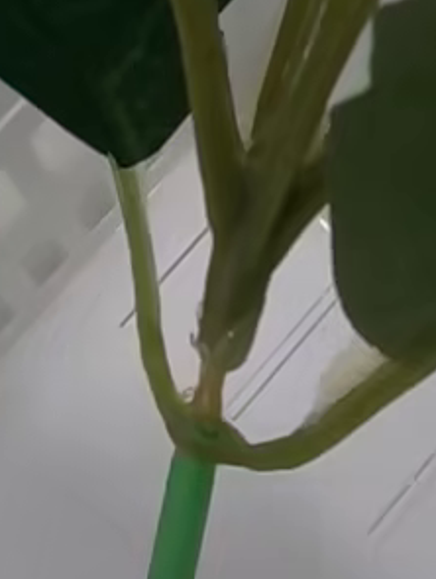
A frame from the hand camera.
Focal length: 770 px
- How far into the scene is the spot at x=99, y=368, counting from the camera (inches)? No need to be exact.
= 10
- what depth is the spot at x=63, y=558 at
In inches, please. No need to be exact.
= 10
- How far is the spot at x=232, y=511 from me, looking through this camera (inches)? No need to be exact.
= 10
- please estimate depth for the spot at x=364, y=574
In inches, please. No need to be exact.
= 9
- Estimate depth: the spot at x=26, y=389. In inches, please. No need to be exact.
= 10
- How much distance separates the camera from the spot at x=101, y=305 (inches)? No need to be exact.
= 11
- what depth is the spot at x=79, y=301 at
In inches, please. No need to be exact.
= 11
